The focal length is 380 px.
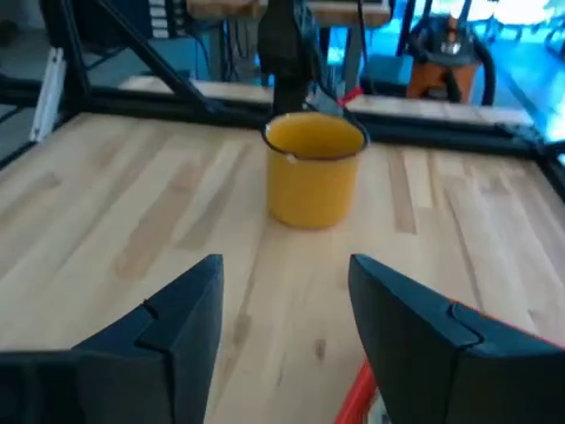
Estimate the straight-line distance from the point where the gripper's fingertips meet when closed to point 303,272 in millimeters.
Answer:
271

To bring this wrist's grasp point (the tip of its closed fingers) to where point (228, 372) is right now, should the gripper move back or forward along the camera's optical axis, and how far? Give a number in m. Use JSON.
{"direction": "forward", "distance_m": 0.181}

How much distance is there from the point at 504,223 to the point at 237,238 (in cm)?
30.7

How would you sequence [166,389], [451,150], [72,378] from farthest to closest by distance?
[451,150], [166,389], [72,378]

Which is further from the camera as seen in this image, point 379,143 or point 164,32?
point 164,32

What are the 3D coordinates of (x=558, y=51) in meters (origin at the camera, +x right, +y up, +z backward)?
(2.617, 1.528, -3.782)

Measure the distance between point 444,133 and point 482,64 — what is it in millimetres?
2244

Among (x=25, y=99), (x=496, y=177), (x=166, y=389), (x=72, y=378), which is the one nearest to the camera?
(x=72, y=378)

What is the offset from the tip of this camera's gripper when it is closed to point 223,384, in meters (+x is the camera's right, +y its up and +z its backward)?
(-0.048, -0.110, -0.173)

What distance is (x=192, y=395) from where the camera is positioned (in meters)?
0.07

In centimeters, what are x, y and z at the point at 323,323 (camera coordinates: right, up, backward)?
(3.4, -9.5, -33.1)

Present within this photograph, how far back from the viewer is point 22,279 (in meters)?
0.35

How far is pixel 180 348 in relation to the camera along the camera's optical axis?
0.217ft

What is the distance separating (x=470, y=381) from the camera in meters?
0.06

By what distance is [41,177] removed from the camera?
19.19 inches

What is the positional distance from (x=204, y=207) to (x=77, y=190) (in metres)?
0.17

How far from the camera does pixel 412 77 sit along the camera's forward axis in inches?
92.81

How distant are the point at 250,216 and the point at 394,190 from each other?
0.628 feet

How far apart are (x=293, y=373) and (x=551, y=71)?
4096mm

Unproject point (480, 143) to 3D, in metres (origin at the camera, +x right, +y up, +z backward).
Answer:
(0.289, 0.101, -0.578)

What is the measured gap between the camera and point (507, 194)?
50.3 cm

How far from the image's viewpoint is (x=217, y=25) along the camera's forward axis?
1.66m

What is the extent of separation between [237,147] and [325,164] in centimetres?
23.5

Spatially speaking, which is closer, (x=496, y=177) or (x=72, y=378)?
(x=72, y=378)

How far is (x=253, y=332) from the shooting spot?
320 mm

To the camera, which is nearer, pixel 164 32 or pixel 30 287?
pixel 30 287

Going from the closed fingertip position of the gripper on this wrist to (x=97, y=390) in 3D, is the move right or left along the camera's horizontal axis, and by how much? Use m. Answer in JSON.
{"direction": "left", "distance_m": 0.023}
